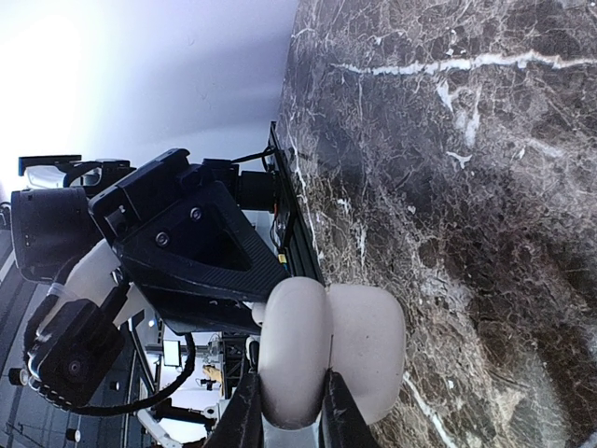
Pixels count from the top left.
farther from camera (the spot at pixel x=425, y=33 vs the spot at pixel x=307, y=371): the spot at pixel x=425, y=33
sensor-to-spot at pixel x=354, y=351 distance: 0.10 meters
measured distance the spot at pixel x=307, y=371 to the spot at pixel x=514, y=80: 0.13 meters
